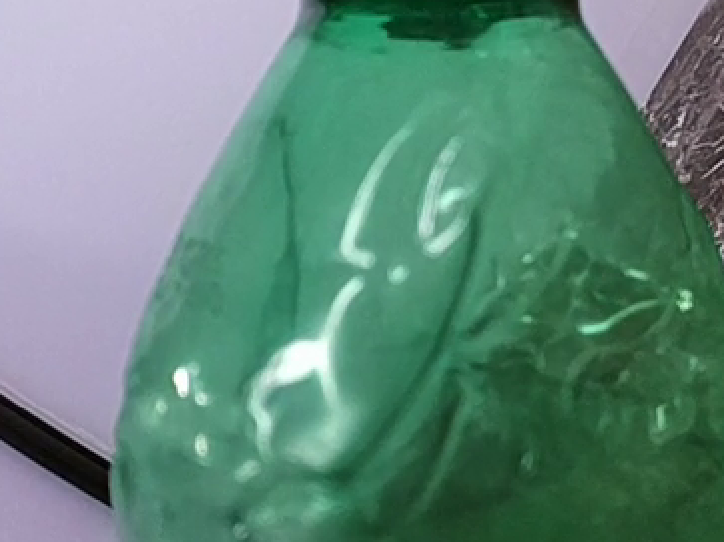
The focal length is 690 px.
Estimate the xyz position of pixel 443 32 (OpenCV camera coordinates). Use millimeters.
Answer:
(7, -22, 60)

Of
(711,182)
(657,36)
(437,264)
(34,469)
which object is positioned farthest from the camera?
(657,36)

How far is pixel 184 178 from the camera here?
1.962 feet

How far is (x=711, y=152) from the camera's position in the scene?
0.444 metres

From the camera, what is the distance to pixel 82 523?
21.65 inches

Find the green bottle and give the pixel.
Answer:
(451, 399)

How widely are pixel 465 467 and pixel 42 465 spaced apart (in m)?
0.644

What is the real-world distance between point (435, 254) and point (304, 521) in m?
0.023

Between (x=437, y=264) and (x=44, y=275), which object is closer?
(x=437, y=264)

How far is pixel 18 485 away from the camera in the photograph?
0.540 meters

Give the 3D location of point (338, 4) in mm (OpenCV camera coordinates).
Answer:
(-3, -26, 63)

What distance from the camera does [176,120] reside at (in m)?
0.590

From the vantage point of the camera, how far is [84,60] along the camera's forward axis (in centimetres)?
57.4

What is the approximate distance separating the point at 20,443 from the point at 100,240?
0.208m

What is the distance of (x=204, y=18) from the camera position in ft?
1.904

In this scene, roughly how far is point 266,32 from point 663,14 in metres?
0.396

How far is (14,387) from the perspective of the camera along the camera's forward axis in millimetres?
606

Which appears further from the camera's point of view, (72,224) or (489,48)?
(72,224)
